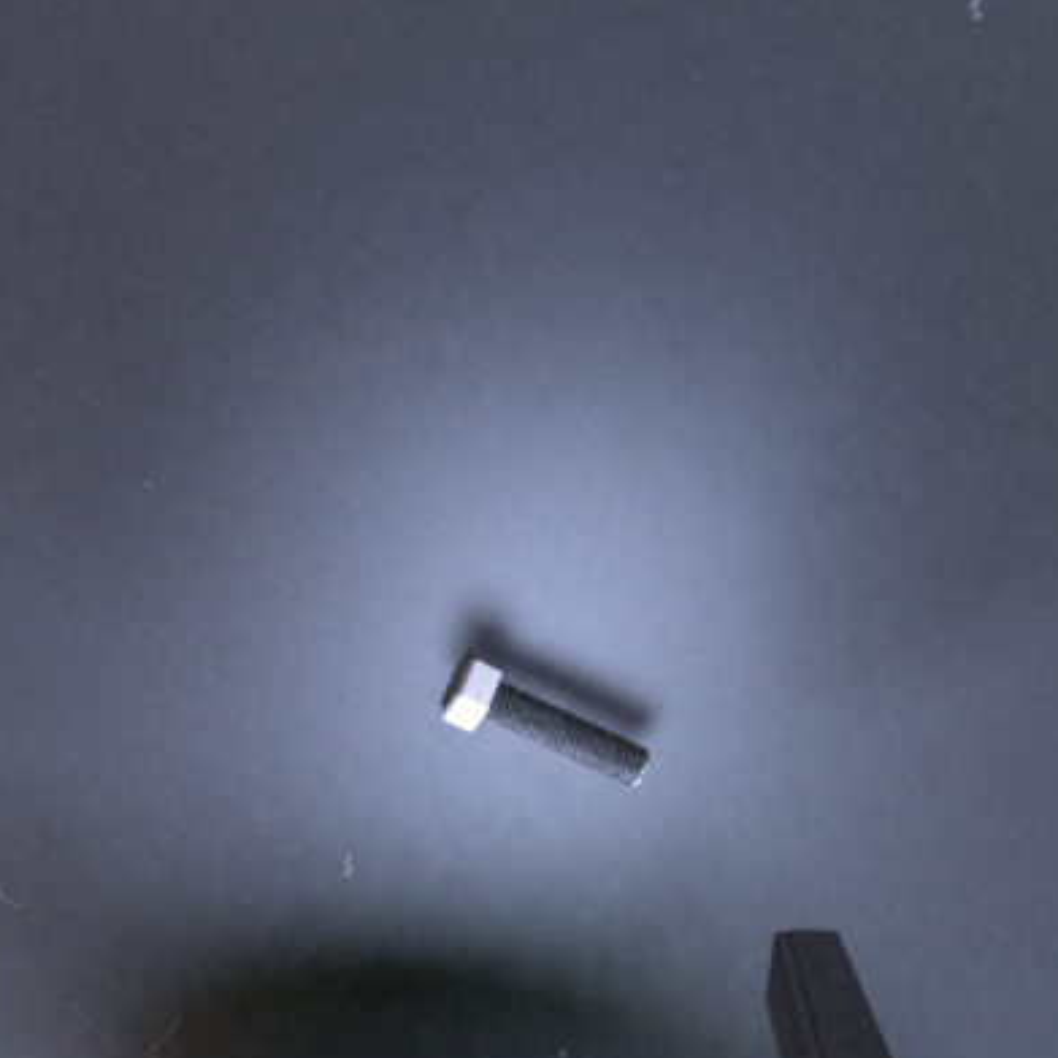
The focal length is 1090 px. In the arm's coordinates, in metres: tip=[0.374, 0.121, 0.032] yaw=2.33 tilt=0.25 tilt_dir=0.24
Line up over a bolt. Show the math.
Bolt: at (537, 718)
Where the gripper would land: (436, 733)
Gap right in the picture: about 0.016 m
Gap up in the picture: about 0.012 m
Picture right, in the arm's axes = (cos(yaw), sin(yaw)) = (cos(2.33), sin(2.33)) = (-0.688, 0.725)
Picture up, in the arm's axes = (-sin(yaw), cos(yaw)) = (-0.725, -0.688)
Move = gap right * picture right + gap up * picture up = 0.016 * (-0.688, 0.725) + 0.012 * (-0.725, -0.688) = (-0.020, 0.003) m
New position = tip + move = (0.374, 0.121) + (-0.020, 0.003) = (0.354, 0.124) m
Distance to move = sqrt((-0.020)^2 + 0.003^2) = 0.02022 m
Lined up already (within 0.02 m)? 0.02022 >= 0.02, so no
